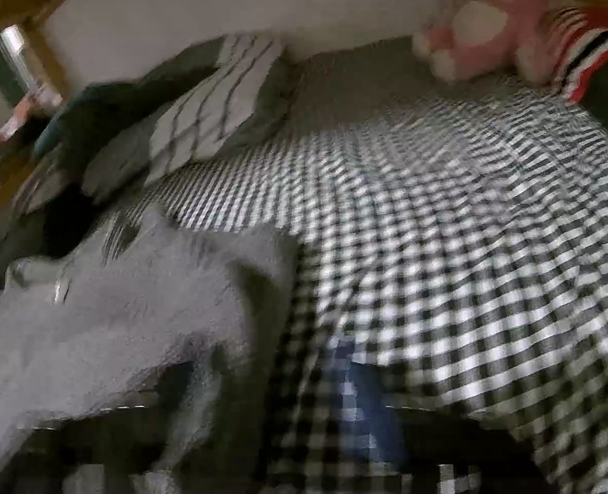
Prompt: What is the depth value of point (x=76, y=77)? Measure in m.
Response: Maybe 1.073 m.

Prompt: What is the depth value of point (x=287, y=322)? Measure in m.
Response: Maybe 0.202 m.

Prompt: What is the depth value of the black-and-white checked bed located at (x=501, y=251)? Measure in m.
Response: Maybe 0.177 m.

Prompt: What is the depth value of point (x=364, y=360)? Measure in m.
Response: Maybe 0.164 m.

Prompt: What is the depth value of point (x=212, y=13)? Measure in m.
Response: Maybe 0.941 m.

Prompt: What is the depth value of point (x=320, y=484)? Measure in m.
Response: Maybe 0.120 m.

